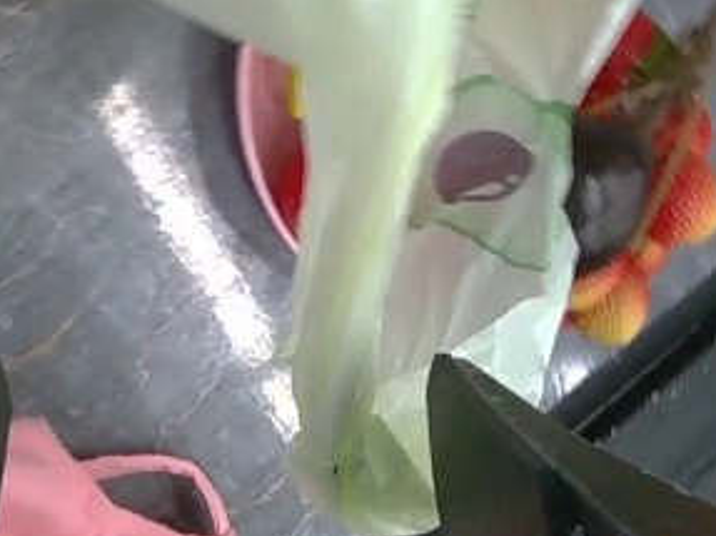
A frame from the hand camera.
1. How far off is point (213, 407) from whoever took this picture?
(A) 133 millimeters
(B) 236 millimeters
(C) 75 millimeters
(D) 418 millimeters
(D)
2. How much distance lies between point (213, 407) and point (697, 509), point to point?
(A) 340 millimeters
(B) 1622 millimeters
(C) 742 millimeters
(A)
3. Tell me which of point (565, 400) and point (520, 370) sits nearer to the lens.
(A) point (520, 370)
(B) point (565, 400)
(A)
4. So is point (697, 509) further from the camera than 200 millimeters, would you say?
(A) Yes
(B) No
(B)
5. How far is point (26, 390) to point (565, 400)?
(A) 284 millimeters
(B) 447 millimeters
(A)
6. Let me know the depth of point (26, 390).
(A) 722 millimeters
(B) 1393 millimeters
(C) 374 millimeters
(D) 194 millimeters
(C)
